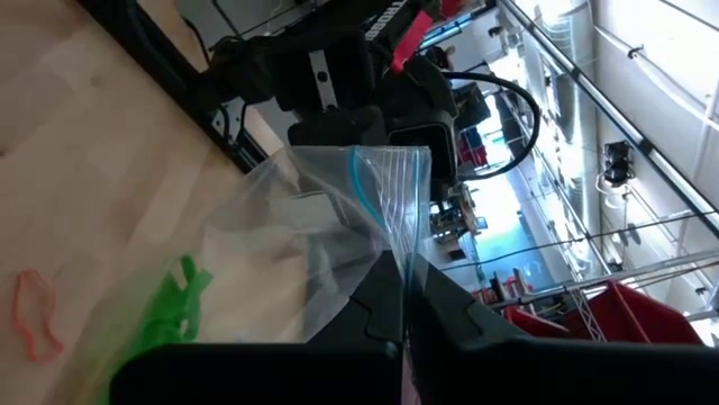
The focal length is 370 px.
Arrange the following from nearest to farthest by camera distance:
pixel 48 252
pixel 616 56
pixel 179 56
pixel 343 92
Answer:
pixel 343 92 < pixel 48 252 < pixel 179 56 < pixel 616 56

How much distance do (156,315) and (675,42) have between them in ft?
15.479

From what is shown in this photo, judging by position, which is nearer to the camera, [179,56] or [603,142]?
[179,56]

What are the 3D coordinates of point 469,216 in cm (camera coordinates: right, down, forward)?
(159.6, 19.3, 551.2)

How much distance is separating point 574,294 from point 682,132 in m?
3.468

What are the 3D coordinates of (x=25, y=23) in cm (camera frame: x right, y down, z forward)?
(-35.8, -19.1, 38.0)

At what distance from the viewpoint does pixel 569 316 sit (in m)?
1.219

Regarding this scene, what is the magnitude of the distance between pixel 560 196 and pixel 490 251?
1.386 m

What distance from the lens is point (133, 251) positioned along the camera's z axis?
0.403 metres

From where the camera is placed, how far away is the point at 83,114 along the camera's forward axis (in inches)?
15.96

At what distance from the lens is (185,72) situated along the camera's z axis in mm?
559

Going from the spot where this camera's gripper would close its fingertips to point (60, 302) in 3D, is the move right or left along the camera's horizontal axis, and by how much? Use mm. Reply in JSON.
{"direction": "left", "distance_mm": 283}

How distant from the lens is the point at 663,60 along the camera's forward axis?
362.8 centimetres

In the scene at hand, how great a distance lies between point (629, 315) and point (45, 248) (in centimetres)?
129.7

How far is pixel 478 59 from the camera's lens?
5316 millimetres

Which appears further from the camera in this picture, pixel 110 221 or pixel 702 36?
pixel 702 36

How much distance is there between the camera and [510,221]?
17.796 feet

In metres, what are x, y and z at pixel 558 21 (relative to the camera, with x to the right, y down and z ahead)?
(2.524, -2.352, 4.651)

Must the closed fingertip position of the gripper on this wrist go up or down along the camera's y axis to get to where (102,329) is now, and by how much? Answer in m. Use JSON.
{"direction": "down", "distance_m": 0.102}

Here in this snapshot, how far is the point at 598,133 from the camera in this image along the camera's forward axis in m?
5.105

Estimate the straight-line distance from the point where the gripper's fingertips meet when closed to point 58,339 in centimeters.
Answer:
35.5

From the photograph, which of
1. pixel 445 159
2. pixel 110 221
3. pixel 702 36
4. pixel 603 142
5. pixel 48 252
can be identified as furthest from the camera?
pixel 603 142

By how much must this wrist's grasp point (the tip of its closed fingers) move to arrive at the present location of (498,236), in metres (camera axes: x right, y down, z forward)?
(1.975, 0.468, 5.249)

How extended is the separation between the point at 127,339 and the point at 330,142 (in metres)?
0.313

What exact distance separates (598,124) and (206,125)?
5773mm

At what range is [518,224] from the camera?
5389 mm

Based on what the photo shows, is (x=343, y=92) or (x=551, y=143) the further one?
(x=551, y=143)
